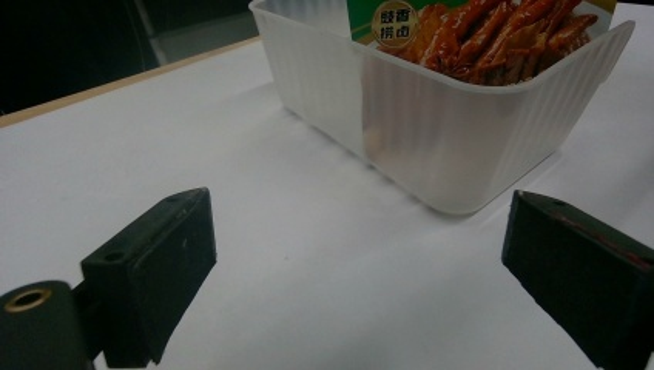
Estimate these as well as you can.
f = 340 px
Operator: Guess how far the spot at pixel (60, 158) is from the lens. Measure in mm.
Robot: 292 mm
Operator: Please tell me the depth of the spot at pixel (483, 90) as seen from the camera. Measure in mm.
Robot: 145 mm
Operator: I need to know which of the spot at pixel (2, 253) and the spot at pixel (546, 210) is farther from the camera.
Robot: the spot at pixel (2, 253)
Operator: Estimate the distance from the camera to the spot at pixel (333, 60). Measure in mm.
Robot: 213 mm
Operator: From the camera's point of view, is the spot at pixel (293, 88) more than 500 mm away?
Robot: no
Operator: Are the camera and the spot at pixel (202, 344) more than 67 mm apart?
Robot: yes
